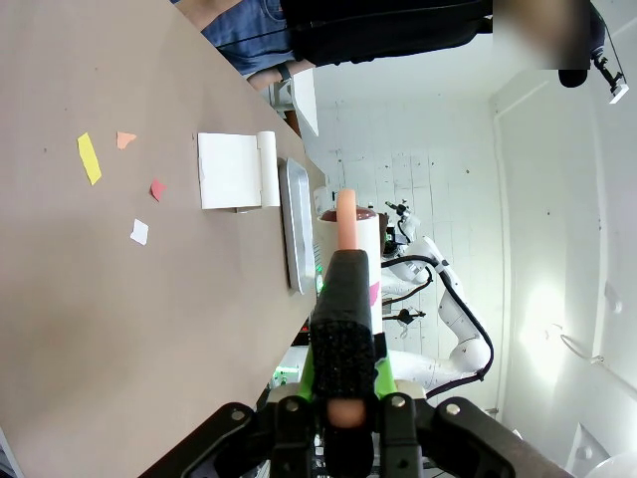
For this image, determine the depth of the scraps at pixel [156, 188].
[A] 0.35 m
[B] 0.04 m
[C] 0.16 m
[D] 0.08 m
[A] 0.35 m
How far does the camera sit from the spot at pixel [628, 258]?
[A] 1.58 m
[B] 2.74 m
[A] 1.58 m
Depth check: which is nearer the camera, the spot at pixel [364, 142] or the spot at pixel [591, 432]?
[A] the spot at pixel [591, 432]
[B] the spot at pixel [364, 142]
[A] the spot at pixel [591, 432]
Measure how far the spot at pixel [591, 432] and the spot at pixel [628, 258] are from each other.
[A] 1.87 m
[B] 4.12 m
[C] 1.26 m
[D] 2.78 m
[C] 1.26 m
The scraps at pixel [156, 188] are how far from the spot at pixel [99, 191]?
[A] 0.06 m
[B] 0.09 m
[B] 0.09 m
Tell me the distance from the camera to the spot at pixel [350, 53].
[A] 0.35 m
[B] 0.75 m
[B] 0.75 m
